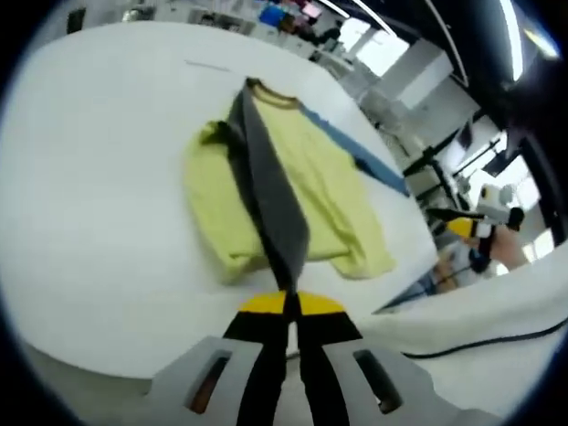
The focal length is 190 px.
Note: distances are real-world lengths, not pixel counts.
The distance from the point at x=348, y=250 to the point at x=379, y=117 is three hundred sixty centimetres.
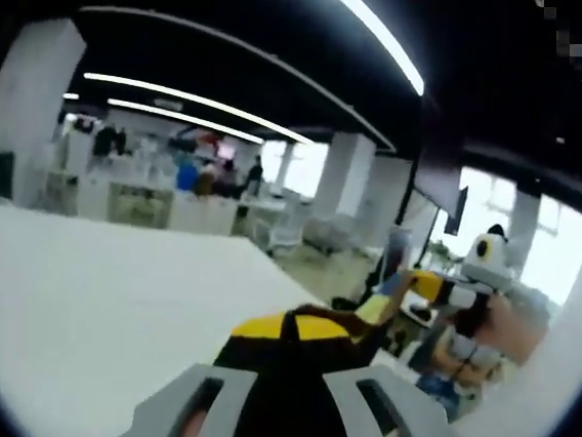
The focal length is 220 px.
The distance from the point at x=193, y=90 to the point at x=288, y=210 is three hundred sixty-eight centimetres.
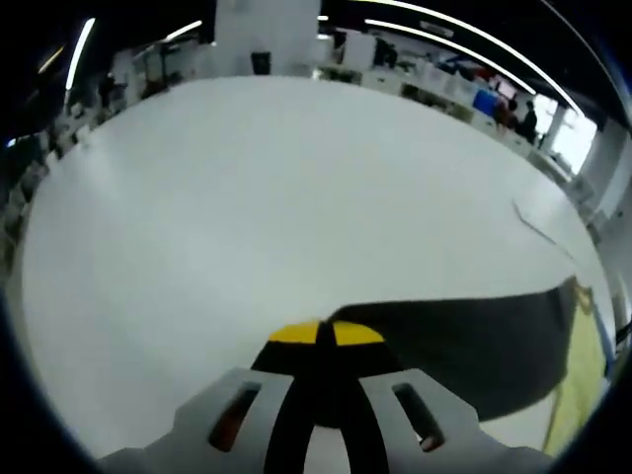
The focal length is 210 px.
The distance from the point at x=408, y=179 to the point at x=214, y=340 is twenty-six centimetres.
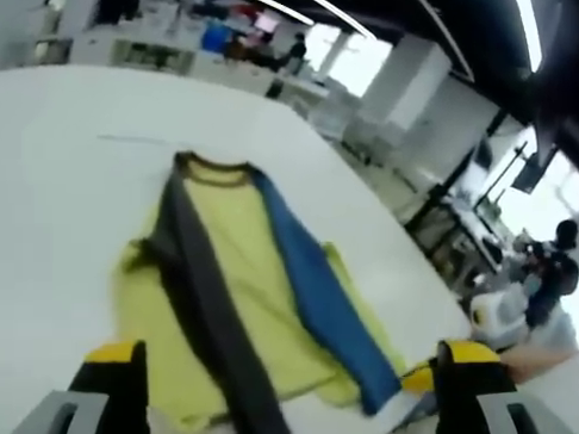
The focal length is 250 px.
The distance from the point at x=392, y=140 to the point at x=139, y=225 is four hundred eight centimetres.
